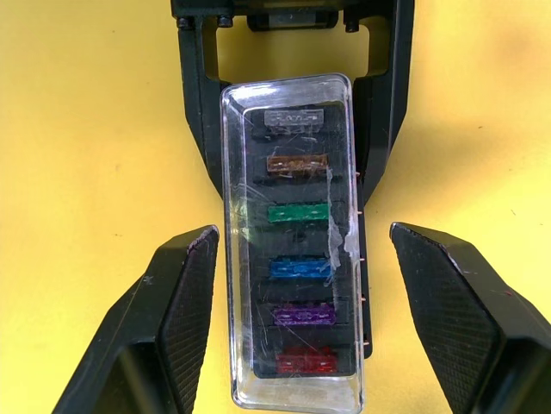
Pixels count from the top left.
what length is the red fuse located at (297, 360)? approx. 0.019 m
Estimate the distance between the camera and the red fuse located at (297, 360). approx. 0.107 m
